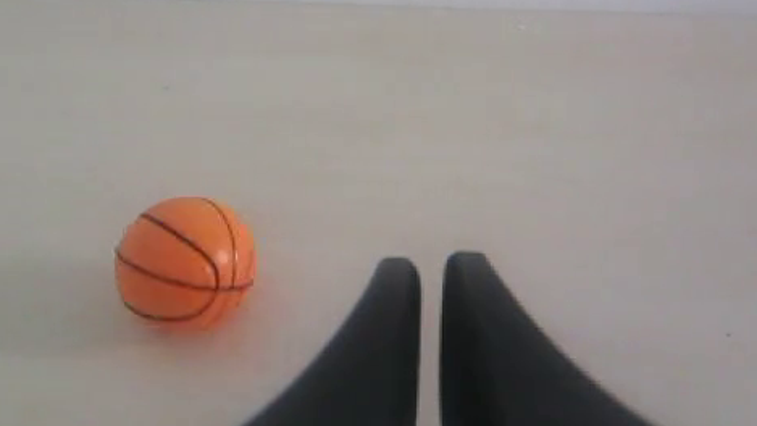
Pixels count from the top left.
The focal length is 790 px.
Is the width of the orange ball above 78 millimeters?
Nope
